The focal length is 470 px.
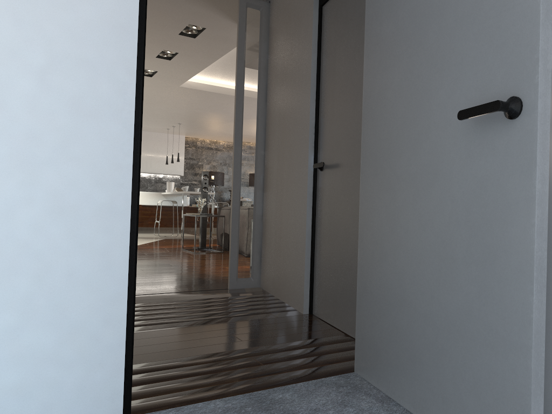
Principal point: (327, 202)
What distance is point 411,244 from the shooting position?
165cm

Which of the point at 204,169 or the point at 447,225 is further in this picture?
the point at 204,169

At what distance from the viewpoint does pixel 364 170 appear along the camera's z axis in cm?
199

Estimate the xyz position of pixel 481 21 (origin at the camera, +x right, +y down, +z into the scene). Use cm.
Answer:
(44, -52, 136)

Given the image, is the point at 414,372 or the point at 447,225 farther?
the point at 414,372

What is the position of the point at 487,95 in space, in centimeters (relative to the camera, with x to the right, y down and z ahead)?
(45, -30, 133)

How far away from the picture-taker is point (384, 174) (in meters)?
1.84

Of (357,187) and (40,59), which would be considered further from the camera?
(357,187)

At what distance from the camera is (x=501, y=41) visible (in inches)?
50.7

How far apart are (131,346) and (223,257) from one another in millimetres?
5085

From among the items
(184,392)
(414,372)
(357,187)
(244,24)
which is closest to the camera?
(414,372)

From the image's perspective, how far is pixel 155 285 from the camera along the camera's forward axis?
13.2 feet

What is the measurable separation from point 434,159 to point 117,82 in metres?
1.02

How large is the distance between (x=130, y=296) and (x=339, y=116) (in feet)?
5.57

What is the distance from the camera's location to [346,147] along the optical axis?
107 inches

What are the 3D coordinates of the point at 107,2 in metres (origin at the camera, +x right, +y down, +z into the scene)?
(-0.67, -0.60, 1.43)

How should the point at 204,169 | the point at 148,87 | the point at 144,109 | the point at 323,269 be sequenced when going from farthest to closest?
1. the point at 204,169
2. the point at 144,109
3. the point at 148,87
4. the point at 323,269

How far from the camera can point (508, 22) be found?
1.27m

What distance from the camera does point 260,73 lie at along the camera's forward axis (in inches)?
162

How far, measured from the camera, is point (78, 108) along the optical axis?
4.55ft

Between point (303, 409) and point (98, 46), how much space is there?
1.33 metres

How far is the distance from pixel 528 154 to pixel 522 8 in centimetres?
38

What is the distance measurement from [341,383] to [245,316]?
1.24m
